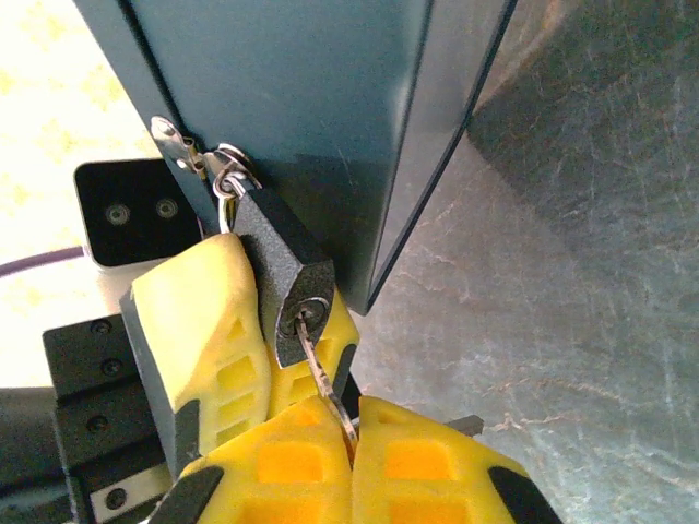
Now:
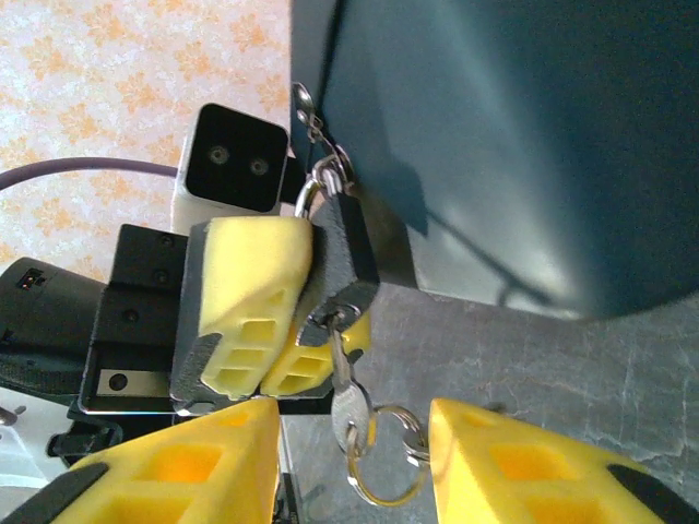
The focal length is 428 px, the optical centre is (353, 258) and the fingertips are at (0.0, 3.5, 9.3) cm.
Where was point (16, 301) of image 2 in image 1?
out of view
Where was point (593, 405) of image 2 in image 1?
[633, 413]
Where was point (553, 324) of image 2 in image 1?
[561, 314]
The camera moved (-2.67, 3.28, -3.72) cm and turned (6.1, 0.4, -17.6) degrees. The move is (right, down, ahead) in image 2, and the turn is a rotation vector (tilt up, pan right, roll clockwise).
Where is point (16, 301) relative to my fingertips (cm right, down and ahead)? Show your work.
Same point in image 1: out of view, so can't triangulate
Estimated depth ≈ 20.4 cm
Right of the camera ≈ -16.3 cm
Down from the camera ≈ 2.1 cm
Offset = (right, down, depth) − fingertips = (-16.3, 2.1, 20.4) − (0.0, 3.5, 9.3) = (-16.3, -1.4, 11.1) cm
Between the fingers? no
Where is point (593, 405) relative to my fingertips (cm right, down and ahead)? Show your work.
Same point in image 1: (633, 413)
Lens distortion: small
Corrected for the turn = (633, 413) rotated by (-6.1, -0.4, 17.6) degrees = (574, 548)
Disparity in y = 548 − 405 = 143 px
Pixels from centre = 548 − 258 = 290 px
Depth = (focal length × move down − pixels from centre × move ahead) / disparity = (428 × 3.28 − 290 × (-3.72)) / 143 = (1403.84 − (-1078.8)) / 143 = 2482.64 / 143 = 17.4 cm
Right of the camera = (x − centre x) × depth / focal length = (593 − 353) × 17.4 / 428 = 9.8 cm
Down from the camera = (y − centre y) × depth / focal length = (405 − 258) × 17.4 / 428 = 6.0 cm
Offset = (right, down, depth) − fingertips = (9.8, 6.0, 17.4) − (0.0, 3.5, 9.3) = (9.8, 2.5, 8.1) cm
Between the fingers? no
